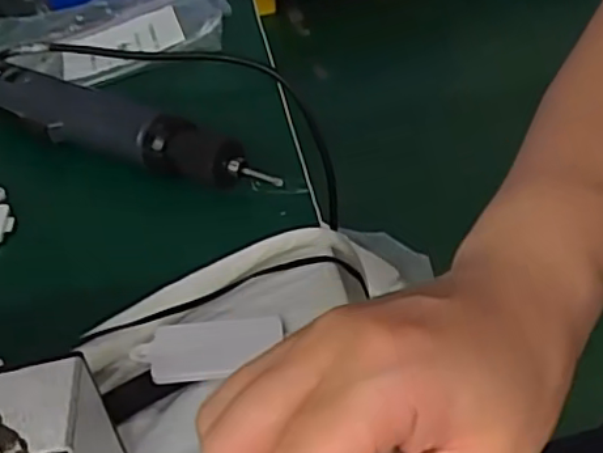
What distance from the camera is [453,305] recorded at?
20.8cm

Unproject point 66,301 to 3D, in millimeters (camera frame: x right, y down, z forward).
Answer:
(-125, 40, 399)

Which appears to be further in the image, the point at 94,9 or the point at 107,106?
the point at 94,9

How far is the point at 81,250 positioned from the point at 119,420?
0.131m

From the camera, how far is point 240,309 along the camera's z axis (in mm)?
378

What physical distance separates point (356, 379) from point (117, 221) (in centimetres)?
28.8

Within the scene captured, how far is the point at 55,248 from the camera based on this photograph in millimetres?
439

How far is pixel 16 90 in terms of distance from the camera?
518mm

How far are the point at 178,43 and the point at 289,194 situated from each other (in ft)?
0.667

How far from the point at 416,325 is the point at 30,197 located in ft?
1.144

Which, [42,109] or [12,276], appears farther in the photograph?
[42,109]

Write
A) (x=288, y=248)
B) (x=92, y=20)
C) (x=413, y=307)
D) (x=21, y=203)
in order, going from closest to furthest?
(x=413, y=307)
(x=288, y=248)
(x=21, y=203)
(x=92, y=20)

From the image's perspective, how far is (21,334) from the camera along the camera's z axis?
0.382 metres

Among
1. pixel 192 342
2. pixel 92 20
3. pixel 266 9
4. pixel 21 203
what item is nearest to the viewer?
pixel 192 342

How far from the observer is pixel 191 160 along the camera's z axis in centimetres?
44.7

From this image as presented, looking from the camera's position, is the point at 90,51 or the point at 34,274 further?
the point at 90,51

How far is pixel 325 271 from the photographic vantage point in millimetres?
393

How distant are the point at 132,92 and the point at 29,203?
0.489 ft

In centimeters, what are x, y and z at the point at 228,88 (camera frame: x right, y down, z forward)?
(-5.9, -11.1, 59.4)

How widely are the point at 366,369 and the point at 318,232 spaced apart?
0.726 ft

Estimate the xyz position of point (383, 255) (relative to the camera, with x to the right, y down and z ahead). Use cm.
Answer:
(10.4, 3.7, 92.2)

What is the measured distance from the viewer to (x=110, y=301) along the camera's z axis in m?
0.382

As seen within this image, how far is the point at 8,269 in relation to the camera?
434 millimetres
